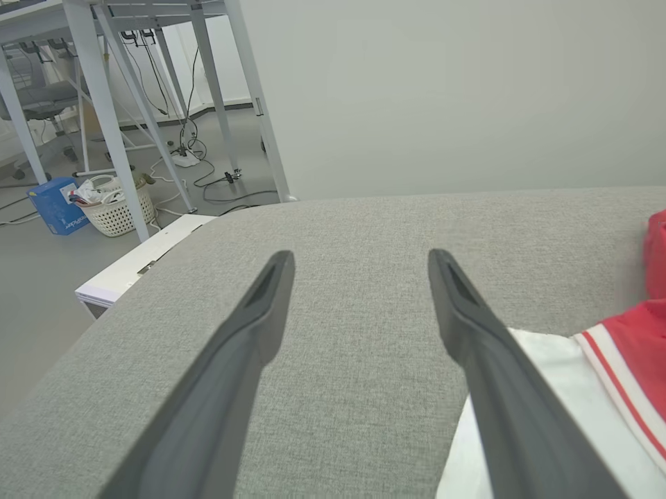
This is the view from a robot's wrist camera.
Check whether the point at (348, 177) lies at a greater depth than the point at (6, 66). Reply YES or NO.
NO
Please report how much more distance separates the camera from the point at (614, 118) than from the point at (341, 249). In inches, please.
about 6.1 inches
What's the 3D distance the point at (126, 19) to the point at (348, 177), in inches?
about 49.0 inches
Find the real distance, not the image one, between the point at (12, 469) and the point at (341, 249). In inches, please.
about 11.2 inches
Could you tell me how far apart the point at (6, 66) and the point at (614, 118) really are, in inches?
about 71.8 inches
The point at (12, 469) or the point at (126, 19): which one is farther away from the camera?
the point at (126, 19)
Along the viewing direction, how far away is the point at (291, 68), in inches?
about 23.1 inches
